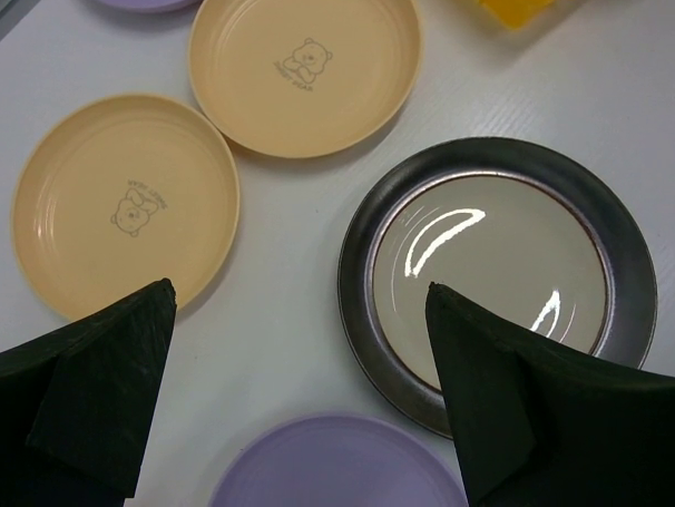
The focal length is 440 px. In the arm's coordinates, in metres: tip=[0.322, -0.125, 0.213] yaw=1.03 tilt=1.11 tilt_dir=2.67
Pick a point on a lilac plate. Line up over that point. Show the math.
Lilac plate: at (336, 459)
Spot straight below the gripper: (348, 319)
Error right in the picture ≈ -0.013 m
Error up in the picture ≈ -0.101 m
Picture right, in the arm's axes = (cos(yaw), sin(yaw)) = (cos(1.03), sin(1.03)) = (0.515, 0.857)
Picture up, in the arm's axes = (-sin(yaw), cos(yaw)) = (-0.857, 0.515)
Move = error right · picture right + error up · picture up = -0.013 · (0.515, 0.857) + (-0.101) · (-0.857, 0.515) = (0.080, -0.063) m
Target = tip + move = (0.322, -0.125) + (0.080, -0.063) = (0.402, -0.188) m
Length of the move = √(0.080² + (-0.063)²) = 0.102 m
Lined up before moving (within 0.02 m)? 0.102 ≥ 0.02, so no
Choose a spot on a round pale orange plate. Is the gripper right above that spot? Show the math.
Round pale orange plate: at (304, 58)
Spot straight below the gripper: (348, 319)
Error right in the picture ≈ -0.034 m
Error up in the picture ≈ 0.228 m
Picture right, in the arm's axes = (cos(yaw), sin(yaw)) = (cos(1.03), sin(1.03)) = (0.515, 0.857)
Picture up, in the arm's axes = (-sin(yaw), cos(yaw)) = (-0.857, 0.515)
Move = error right · picture right + error up · picture up = -0.034 · (0.515, 0.857) + 0.228 · (-0.857, 0.515) = (-0.213, 0.088) m
Target = tip + move = (0.322, -0.125) + (-0.213, 0.088) = (0.109, -0.037) m
Length of the move = √((-0.213)² + 0.088²) = 0.230 m
Lined up (within 0.02 m)? 0.230 ≥ 0.02, so no
